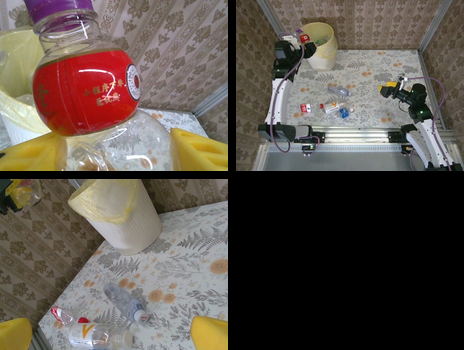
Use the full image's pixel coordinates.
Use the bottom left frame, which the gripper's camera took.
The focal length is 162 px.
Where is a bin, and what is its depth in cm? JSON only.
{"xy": [132, 227], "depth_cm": 55.0}
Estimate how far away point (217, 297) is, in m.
0.338
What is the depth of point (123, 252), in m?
0.656
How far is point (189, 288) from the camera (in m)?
0.395
